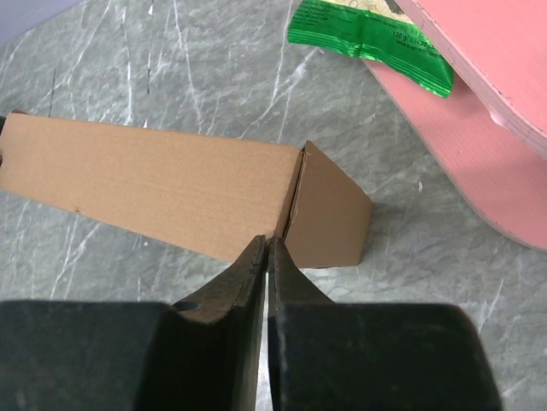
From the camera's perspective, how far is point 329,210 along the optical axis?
203mm

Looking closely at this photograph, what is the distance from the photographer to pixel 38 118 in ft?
0.814

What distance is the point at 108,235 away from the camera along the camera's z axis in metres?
0.458

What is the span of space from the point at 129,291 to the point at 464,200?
0.393 meters

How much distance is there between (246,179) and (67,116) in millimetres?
527

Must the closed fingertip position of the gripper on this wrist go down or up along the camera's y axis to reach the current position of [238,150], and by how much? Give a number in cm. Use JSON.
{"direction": "up", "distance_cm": 4.5}

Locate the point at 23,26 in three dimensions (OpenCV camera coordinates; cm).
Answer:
(-50.9, -35.2, 66.1)

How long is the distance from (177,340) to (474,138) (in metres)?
0.293

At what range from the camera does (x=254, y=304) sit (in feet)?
0.253

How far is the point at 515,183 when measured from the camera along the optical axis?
250 millimetres

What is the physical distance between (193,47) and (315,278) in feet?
1.146

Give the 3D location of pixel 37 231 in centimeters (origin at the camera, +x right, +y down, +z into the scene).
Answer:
(-38.5, 4.4, 52.7)

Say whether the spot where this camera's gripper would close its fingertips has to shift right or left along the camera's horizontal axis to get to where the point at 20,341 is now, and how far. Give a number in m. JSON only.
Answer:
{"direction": "left", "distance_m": 0.019}

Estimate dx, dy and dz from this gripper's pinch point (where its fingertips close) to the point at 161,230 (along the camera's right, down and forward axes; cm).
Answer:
(-5.7, -0.4, 2.7)

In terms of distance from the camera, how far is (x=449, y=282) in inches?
11.06

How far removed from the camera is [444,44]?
13.2 cm

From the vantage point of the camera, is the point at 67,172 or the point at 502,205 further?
the point at 502,205

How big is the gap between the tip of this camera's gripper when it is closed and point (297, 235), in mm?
24

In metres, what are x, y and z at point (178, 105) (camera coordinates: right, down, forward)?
(-0.136, -0.131, 0.448)

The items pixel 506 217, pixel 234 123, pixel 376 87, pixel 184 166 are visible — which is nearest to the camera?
pixel 184 166

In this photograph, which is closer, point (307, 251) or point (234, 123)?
point (307, 251)

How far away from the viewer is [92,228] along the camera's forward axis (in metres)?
0.474

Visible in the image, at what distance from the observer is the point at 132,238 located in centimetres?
43.9

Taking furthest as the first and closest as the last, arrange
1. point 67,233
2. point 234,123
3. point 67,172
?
point 67,233
point 234,123
point 67,172

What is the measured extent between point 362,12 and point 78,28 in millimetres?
551

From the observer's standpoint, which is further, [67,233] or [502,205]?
[67,233]

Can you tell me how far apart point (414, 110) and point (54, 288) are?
20.79 inches
